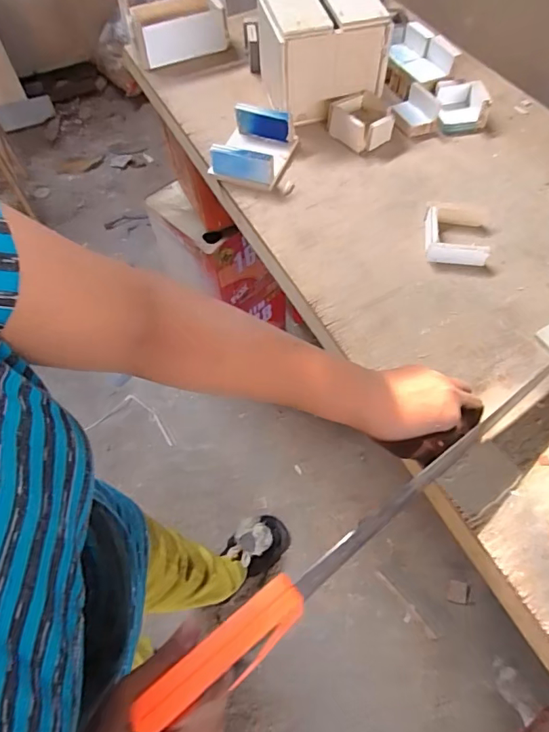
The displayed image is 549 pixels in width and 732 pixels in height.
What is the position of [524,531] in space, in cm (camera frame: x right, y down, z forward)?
(22.8, 15.0, 42.4)

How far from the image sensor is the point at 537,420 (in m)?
0.474

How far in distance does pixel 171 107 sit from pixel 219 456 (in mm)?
851

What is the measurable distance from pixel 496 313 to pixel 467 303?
0.114 feet

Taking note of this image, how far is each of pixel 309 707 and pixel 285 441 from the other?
0.594 metres

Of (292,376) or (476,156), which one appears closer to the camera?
(292,376)

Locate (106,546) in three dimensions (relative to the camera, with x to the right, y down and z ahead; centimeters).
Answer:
(-13.7, 14.7, 39.5)

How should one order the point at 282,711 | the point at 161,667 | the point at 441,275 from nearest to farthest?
1. the point at 161,667
2. the point at 441,275
3. the point at 282,711

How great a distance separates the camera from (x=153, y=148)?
1.873 m

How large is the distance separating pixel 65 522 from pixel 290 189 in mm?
521

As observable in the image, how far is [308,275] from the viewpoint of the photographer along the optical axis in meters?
0.582

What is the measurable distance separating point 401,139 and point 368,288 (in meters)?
0.282

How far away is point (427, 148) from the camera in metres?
0.686

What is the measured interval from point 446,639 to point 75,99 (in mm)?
2296

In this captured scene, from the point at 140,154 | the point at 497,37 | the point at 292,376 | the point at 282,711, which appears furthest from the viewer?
the point at 140,154

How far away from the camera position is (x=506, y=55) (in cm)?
90.9

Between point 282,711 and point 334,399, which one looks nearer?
point 334,399

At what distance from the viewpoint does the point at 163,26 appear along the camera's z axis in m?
0.773

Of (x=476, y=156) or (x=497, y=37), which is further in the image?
(x=497, y=37)

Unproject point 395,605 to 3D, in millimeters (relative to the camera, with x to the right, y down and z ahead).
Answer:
(278, 548, 1082)

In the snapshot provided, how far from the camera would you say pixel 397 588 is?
1098 millimetres

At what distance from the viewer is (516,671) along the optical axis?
1.000 metres

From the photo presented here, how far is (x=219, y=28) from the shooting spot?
0.790 metres
